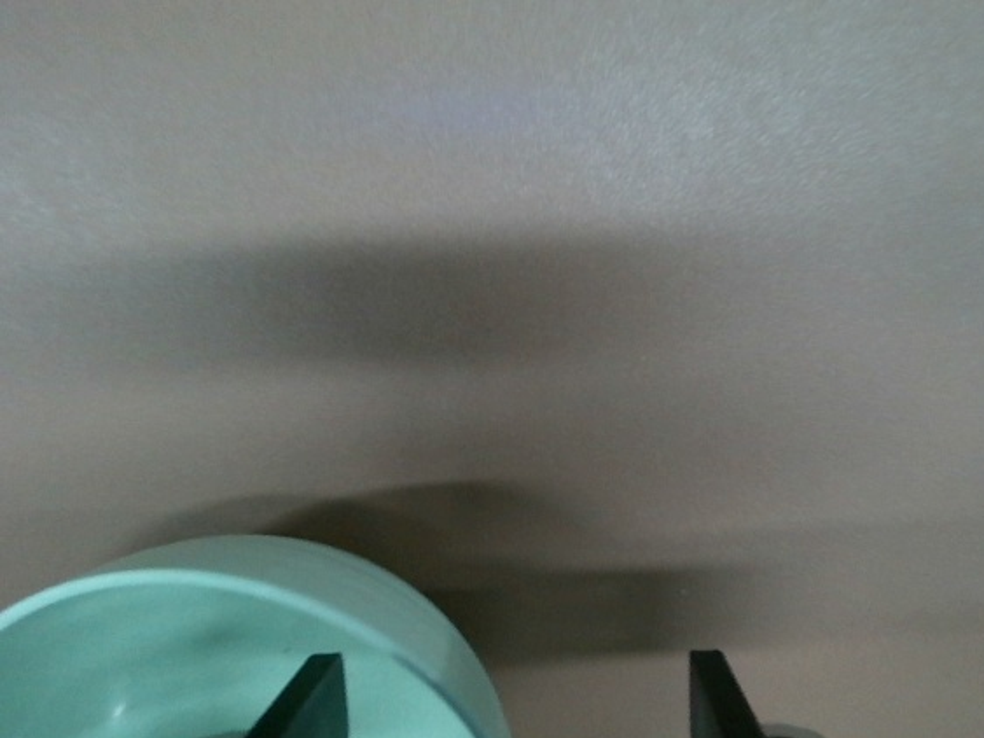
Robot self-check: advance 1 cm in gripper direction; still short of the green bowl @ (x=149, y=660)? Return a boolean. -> true
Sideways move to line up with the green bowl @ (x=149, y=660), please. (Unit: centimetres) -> 10.3 cm to the left
